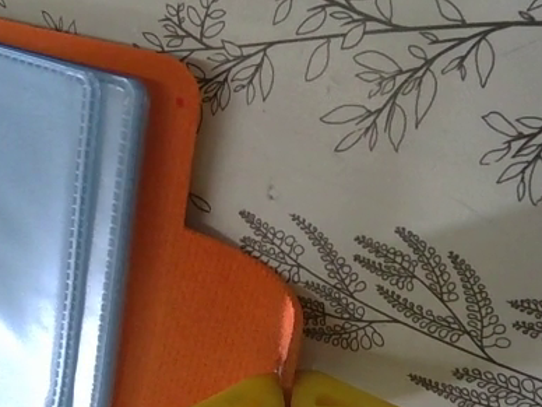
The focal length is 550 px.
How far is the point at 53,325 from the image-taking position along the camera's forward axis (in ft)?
0.357

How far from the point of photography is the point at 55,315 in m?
0.108

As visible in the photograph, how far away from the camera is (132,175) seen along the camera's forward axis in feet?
0.326

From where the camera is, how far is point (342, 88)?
0.091 m

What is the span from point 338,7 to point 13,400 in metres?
0.104

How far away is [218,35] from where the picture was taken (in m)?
0.098

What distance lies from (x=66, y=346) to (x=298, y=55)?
72mm

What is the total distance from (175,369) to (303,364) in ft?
0.084

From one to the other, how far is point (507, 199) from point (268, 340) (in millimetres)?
48

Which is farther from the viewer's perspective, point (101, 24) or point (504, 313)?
point (101, 24)

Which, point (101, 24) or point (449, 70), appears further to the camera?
point (101, 24)

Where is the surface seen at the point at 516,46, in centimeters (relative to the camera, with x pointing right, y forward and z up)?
(3.7, 8.0, 2.3)

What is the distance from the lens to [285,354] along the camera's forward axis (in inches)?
3.85

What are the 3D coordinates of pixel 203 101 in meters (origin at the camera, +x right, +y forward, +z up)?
(-0.013, 0.102, 0.019)

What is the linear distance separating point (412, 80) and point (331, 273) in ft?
0.118

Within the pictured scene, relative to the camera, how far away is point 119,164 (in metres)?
0.098

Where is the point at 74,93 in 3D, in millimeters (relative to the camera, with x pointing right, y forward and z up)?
(-35, 96, 19)

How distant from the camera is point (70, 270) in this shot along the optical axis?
0.342 feet

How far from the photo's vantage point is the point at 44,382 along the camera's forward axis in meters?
0.113

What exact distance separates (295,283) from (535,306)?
0.040 m
